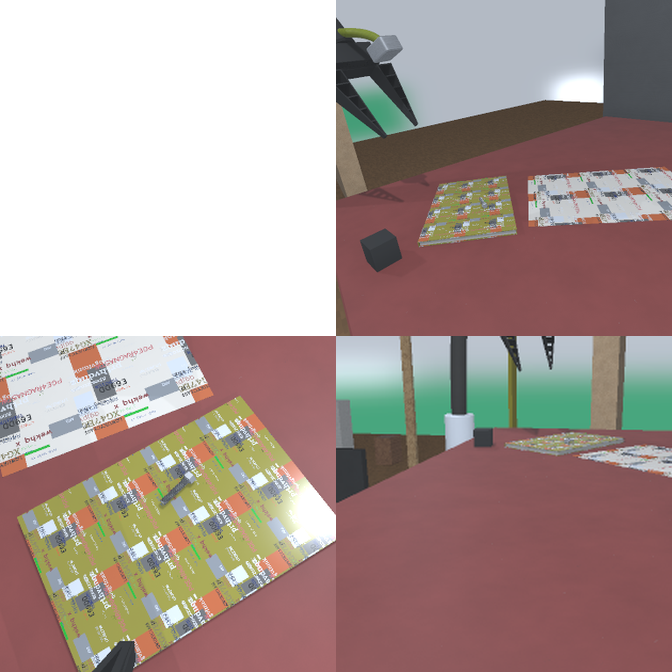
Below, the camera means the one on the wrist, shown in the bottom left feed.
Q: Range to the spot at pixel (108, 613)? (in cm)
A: 26.4
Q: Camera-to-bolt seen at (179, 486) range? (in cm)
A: 28.3
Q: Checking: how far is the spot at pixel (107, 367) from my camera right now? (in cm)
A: 35.8
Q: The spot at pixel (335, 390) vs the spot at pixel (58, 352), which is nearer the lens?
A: spot at pixel (335, 390)
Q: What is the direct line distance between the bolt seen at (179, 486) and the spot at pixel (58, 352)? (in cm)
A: 21.4
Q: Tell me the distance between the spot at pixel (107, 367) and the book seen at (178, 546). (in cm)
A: 20.5
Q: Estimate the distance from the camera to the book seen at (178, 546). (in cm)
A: 27.3
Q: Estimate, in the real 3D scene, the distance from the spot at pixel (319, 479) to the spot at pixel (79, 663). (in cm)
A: 23.4
